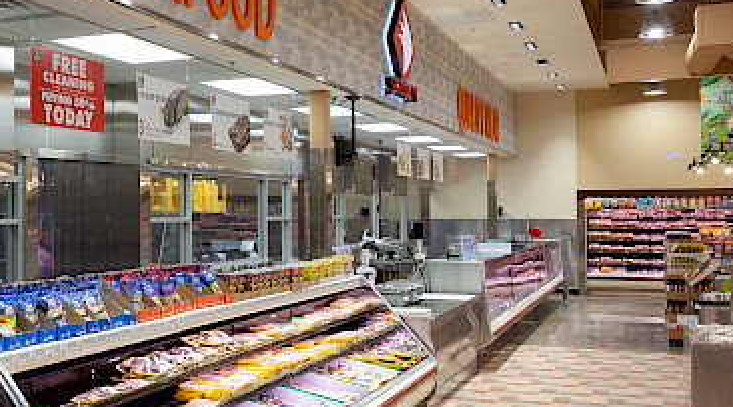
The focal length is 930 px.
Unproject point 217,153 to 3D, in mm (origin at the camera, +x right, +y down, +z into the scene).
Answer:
(-1375, -459, 8461)

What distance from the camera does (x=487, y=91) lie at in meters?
17.9

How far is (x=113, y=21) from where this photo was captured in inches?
197

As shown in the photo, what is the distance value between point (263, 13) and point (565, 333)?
30.3 ft

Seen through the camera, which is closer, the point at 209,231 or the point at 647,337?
the point at 209,231

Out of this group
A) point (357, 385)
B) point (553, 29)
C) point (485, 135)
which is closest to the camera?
point (357, 385)

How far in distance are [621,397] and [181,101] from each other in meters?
5.49

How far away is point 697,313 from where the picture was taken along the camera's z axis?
10.6 metres

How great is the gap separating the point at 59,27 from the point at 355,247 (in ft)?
25.3

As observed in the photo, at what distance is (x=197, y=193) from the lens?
28.2 feet

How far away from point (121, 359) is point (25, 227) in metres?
2.10

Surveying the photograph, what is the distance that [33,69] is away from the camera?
485 centimetres

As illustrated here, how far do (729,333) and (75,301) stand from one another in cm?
553

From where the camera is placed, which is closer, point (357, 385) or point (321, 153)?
point (357, 385)

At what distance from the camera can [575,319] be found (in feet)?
54.1

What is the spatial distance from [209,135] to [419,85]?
4935 millimetres

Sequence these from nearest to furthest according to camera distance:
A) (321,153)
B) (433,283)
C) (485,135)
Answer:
(321,153) < (433,283) < (485,135)

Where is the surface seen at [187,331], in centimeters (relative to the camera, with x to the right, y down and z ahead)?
(-101, 72, 514)

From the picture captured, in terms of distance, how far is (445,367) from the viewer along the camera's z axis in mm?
9090

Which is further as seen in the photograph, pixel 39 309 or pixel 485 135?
pixel 485 135

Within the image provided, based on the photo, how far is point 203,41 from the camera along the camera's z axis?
18.7ft

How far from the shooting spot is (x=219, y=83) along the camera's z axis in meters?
7.45

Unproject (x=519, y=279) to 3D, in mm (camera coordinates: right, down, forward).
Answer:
(2069, 1079, 14152)
